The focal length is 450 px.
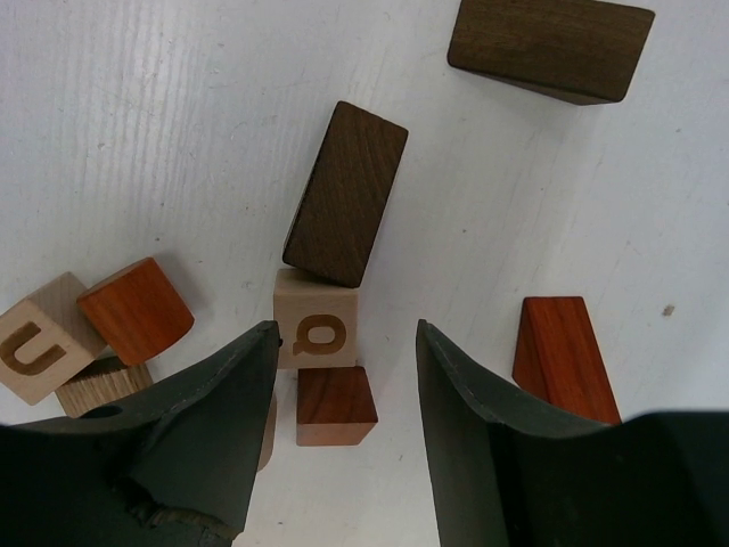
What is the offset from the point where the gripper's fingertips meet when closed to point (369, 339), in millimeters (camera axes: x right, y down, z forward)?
(8, 10, 49)

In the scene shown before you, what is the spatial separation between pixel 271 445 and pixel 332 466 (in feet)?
0.161

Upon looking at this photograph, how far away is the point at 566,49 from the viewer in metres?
0.154

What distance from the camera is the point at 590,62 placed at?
0.153 metres

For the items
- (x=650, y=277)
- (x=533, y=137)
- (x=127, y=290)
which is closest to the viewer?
(x=127, y=290)

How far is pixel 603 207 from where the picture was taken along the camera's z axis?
194 mm

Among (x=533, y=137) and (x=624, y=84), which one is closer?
(x=624, y=84)

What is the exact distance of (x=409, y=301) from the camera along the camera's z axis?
7.69 inches

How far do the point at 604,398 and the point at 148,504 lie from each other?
0.587 feet

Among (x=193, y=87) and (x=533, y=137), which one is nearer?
(x=193, y=87)

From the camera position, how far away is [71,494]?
0.050m

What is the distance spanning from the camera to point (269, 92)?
6.36 inches

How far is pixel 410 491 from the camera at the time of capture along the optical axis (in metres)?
0.229

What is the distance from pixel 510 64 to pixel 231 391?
14.5 centimetres

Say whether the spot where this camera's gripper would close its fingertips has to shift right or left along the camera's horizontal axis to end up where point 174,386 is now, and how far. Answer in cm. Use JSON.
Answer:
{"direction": "left", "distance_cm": 3.1}

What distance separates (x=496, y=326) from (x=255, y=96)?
14.0 centimetres

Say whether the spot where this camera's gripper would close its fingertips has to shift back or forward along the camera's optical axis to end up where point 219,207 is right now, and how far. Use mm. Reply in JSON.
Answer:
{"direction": "forward", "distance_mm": 23}

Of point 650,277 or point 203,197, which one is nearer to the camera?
point 203,197

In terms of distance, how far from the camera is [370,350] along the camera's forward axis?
0.200 meters

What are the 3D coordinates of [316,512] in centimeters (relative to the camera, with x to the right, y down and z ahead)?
(-2.5, 11.8, 22.5)

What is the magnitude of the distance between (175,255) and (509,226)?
13.8 centimetres

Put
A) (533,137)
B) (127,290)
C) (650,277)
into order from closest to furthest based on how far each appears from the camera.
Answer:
(127,290)
(533,137)
(650,277)

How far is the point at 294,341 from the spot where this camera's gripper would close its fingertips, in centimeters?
2.3

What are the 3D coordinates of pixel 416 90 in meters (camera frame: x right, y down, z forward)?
(0.019, -0.072, 0.168)

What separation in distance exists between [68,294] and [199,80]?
9.1 cm

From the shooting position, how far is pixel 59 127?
15.6cm

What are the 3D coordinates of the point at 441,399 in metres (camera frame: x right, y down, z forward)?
(0.017, 0.026, 0.098)
